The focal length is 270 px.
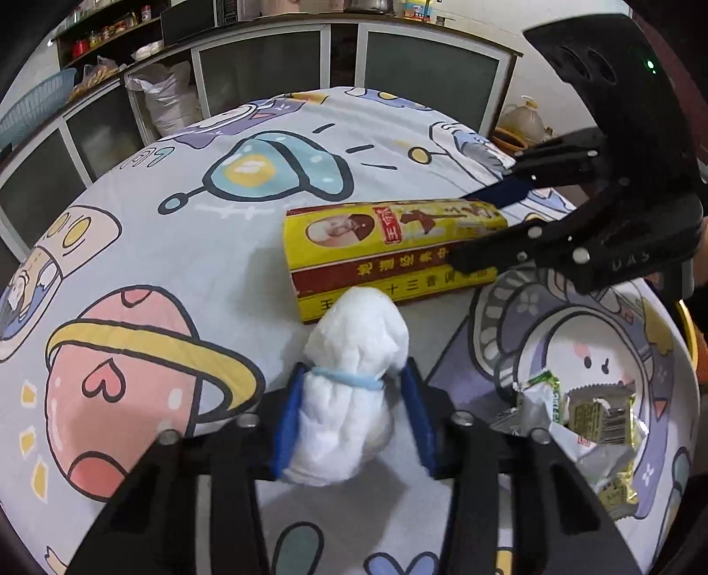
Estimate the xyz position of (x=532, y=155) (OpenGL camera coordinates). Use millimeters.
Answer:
(119, 98, -135)

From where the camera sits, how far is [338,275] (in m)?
0.126

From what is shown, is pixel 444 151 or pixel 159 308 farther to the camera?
pixel 444 151

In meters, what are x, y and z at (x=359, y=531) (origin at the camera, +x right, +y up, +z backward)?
(0.002, -0.100, -0.087)

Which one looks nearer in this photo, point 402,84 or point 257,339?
point 257,339

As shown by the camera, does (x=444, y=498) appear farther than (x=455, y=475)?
Yes

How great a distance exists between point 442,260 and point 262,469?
124 millimetres

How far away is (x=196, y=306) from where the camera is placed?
139 millimetres

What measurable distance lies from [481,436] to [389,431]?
4.1 cm

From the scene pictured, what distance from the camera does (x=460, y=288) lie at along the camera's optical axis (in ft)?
0.507

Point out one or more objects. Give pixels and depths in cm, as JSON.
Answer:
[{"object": "table", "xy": [178, 247], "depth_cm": 16.2}, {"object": "yellow box", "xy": [389, 243], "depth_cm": 12.5}]

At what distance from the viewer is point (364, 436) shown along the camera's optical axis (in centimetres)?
9.2

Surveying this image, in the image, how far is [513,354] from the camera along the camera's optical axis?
0.452ft

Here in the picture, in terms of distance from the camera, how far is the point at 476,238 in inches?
5.21

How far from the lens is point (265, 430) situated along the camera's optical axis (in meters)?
0.074

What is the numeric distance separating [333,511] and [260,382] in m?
0.069

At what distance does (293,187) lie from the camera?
0.201 metres

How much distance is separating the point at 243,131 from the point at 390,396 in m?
0.325
